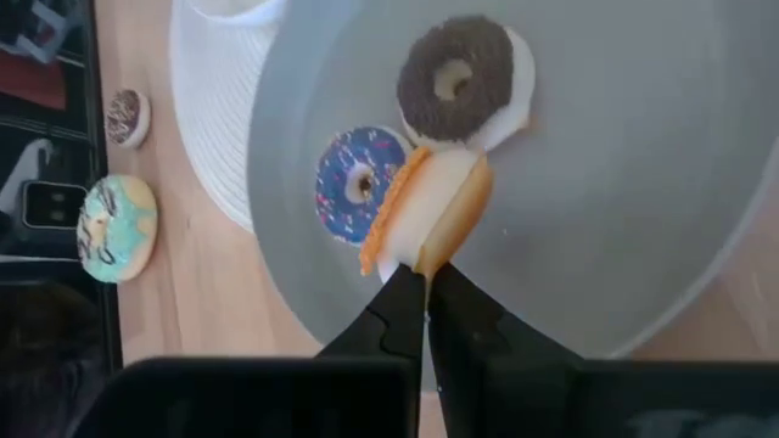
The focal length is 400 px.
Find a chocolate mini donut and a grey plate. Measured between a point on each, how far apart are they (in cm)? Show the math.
Chocolate mini donut: at (466, 84), depth ≈ 13.6 cm
Grey plate: at (628, 181), depth ≈ 12.0 cm
Difference across the image ≈ 5.8 cm
Depth difference = 13.6 - 12.0 = 1.6 cm
Total distance = √(difference across the image² + depth difference²) = √(5.8² + 1.6²) = 6.0 cm
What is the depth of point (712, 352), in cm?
9.9
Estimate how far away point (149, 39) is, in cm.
33.9
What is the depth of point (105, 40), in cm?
40.1
